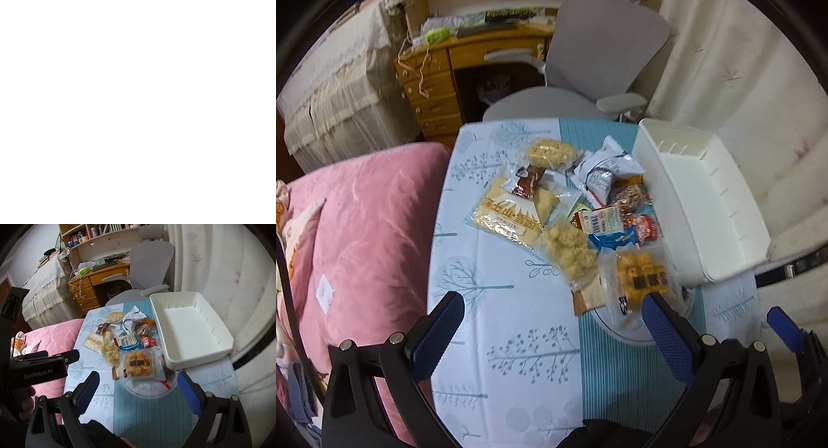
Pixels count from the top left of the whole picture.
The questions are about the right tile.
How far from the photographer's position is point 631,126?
46.3cm

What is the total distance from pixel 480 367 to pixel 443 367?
61 millimetres

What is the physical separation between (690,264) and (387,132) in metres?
1.559

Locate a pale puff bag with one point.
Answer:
(569, 251)

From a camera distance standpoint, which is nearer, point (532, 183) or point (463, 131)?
point (532, 183)

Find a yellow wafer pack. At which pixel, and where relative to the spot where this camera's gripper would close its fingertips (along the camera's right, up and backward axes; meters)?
(507, 214), offset (-0.062, 0.065, -0.183)

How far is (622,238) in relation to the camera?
29.3cm

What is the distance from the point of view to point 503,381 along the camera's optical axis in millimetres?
240

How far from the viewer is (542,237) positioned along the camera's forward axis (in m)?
0.270

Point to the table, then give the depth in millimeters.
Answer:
[518, 362], 254 millimeters

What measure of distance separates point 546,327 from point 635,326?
0.436ft

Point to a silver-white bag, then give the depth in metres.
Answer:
(604, 171), 0.323 metres

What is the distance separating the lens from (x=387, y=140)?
98.5 centimetres

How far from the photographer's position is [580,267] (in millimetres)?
274

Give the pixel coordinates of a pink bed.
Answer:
(362,224)

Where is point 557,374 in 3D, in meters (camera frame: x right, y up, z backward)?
(0.010, -0.195, -0.249)

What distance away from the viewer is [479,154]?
0.397 m

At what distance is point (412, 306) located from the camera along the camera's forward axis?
46.3 centimetres

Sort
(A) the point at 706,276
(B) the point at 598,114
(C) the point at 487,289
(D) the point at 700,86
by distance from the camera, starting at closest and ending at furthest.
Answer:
(A) the point at 706,276 → (C) the point at 487,289 → (D) the point at 700,86 → (B) the point at 598,114

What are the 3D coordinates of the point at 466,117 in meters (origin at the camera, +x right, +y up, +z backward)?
(-0.538, 0.752, -1.144)

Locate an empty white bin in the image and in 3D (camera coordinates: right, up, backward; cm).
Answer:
(701, 210), at (32.3, 5.0, -37.2)

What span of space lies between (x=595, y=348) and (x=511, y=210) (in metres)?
0.239

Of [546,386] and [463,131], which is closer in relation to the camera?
[546,386]
